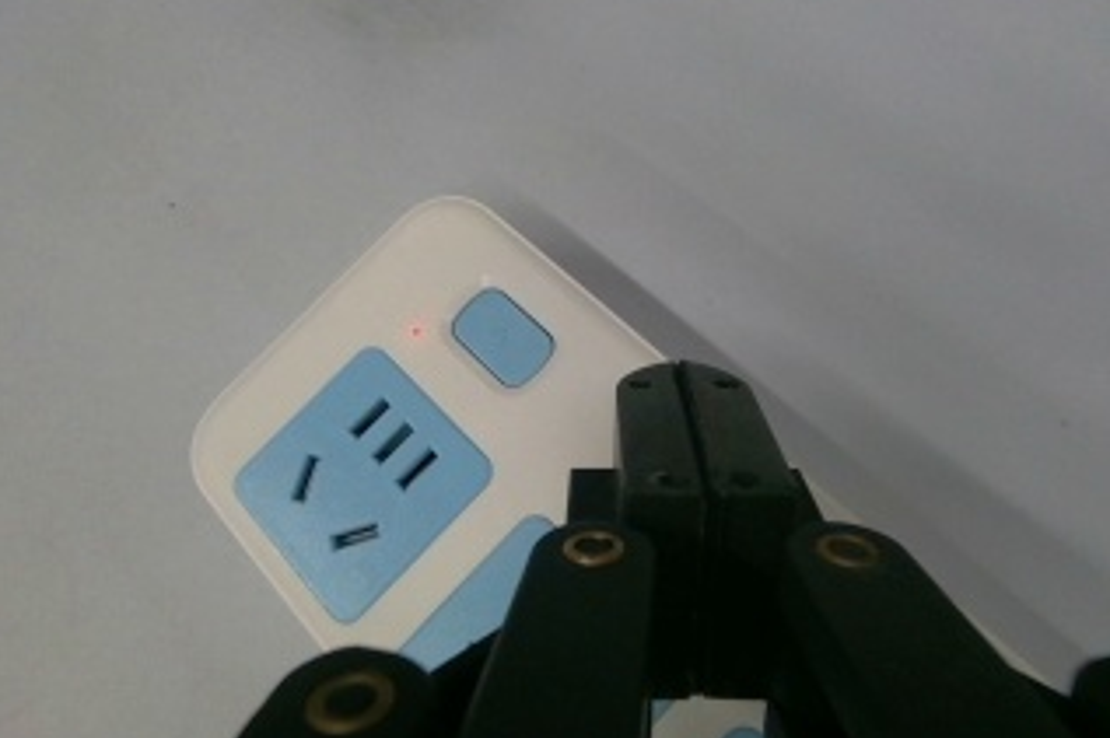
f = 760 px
Give your best guess for how wide the blue switch button located at (502,334) is. I need it in cm. Tell me briefly. 1.2 centimeters or so.
How wide do my fingers need to spread to hold the blue socket located at (358,480)? I need it in cm. Tell me briefly. It's about 3.4 centimeters across.
I want to know how far the small red indicator light located at (414,330) is from the camera. I need it in cm. Tell me briefly. 13.0 centimeters or so.
what's the real distance the blue socket located at (358,480) to the small red indicator light located at (414,330)
I need it in cm. Tell me briefly. Just about 2.7 centimeters.
